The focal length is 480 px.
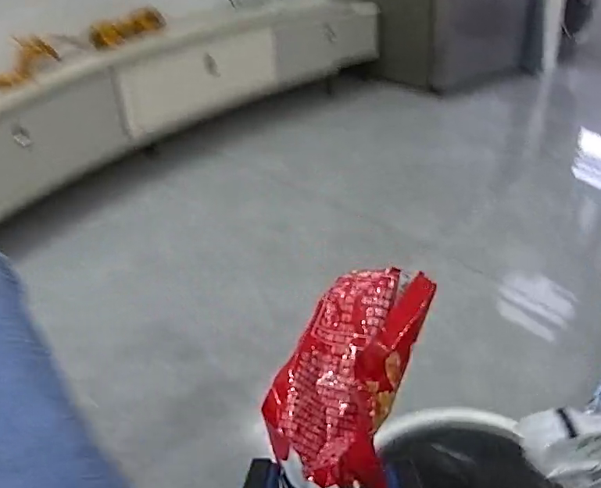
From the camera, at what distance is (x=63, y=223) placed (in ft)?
4.229

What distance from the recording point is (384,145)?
155.6 centimetres

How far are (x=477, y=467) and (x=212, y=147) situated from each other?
138.5cm

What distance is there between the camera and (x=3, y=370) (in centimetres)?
23.6

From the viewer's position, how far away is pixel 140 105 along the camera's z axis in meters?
1.360

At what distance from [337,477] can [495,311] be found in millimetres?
888

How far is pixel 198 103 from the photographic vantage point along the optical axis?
1.512m

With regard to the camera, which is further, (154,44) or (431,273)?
(154,44)

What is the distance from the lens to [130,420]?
0.736 m

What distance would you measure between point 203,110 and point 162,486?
122.1 cm

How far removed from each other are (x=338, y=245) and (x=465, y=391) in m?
0.470

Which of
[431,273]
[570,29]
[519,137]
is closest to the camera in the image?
[431,273]

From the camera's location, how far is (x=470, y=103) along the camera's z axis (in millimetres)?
1932

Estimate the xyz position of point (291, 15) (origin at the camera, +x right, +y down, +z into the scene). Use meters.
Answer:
(-0.045, -0.852, 1.627)

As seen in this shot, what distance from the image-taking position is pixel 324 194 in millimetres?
1300

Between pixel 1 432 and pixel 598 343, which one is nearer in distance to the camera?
pixel 1 432

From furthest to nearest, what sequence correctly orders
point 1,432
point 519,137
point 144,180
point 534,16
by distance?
point 534,16
point 519,137
point 144,180
point 1,432

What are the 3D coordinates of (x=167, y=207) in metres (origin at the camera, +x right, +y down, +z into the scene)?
(-0.367, -0.111, 1.299)

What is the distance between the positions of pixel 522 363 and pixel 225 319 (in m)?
0.573

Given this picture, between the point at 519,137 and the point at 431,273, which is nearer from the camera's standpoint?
the point at 431,273

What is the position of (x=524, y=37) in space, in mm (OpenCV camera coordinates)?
(1181, -1210, 2280)

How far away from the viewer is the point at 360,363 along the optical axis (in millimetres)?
126

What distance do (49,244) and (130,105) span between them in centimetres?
46.5
